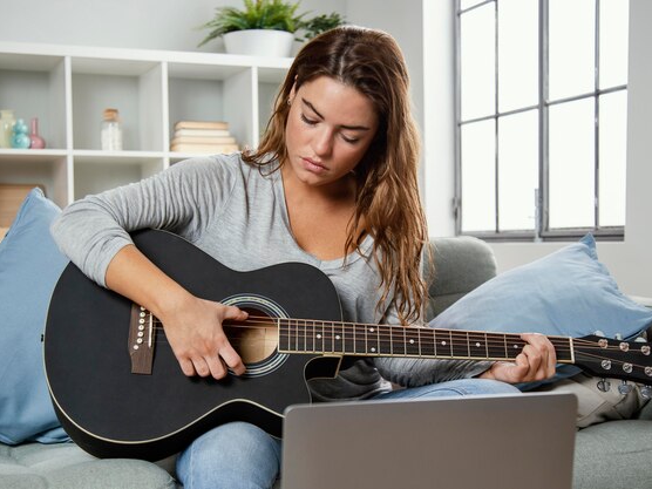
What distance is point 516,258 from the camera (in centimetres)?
348

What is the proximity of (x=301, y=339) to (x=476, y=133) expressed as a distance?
2.77 m

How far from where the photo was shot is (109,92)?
4.15 metres

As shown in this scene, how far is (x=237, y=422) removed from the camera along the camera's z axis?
4.55ft

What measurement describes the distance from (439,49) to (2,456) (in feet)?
10.1

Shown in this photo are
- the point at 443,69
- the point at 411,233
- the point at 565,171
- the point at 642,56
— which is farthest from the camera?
the point at 443,69

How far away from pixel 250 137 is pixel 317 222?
2.39m

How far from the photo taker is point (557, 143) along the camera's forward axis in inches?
137

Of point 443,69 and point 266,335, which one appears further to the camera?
point 443,69

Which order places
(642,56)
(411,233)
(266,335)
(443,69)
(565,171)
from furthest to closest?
1. (443,69)
2. (565,171)
3. (642,56)
4. (411,233)
5. (266,335)

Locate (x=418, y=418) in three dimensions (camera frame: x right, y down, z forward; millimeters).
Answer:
(103, 195, 952)

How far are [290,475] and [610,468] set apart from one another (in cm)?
95

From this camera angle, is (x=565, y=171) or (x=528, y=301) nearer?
(x=528, y=301)

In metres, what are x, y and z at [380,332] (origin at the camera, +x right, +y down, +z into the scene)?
(0.10, 0.15, 1.49)

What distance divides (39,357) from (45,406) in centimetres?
10

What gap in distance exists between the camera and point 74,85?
13.3 ft

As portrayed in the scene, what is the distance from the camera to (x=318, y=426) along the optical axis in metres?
0.92

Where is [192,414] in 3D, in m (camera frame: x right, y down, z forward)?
(-0.22, 0.28, 1.37)

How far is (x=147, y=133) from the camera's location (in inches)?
163

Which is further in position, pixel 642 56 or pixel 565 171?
pixel 565 171

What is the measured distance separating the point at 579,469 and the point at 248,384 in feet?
2.24

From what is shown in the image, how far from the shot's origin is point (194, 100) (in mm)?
4317

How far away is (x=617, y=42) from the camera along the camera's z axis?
3112 millimetres
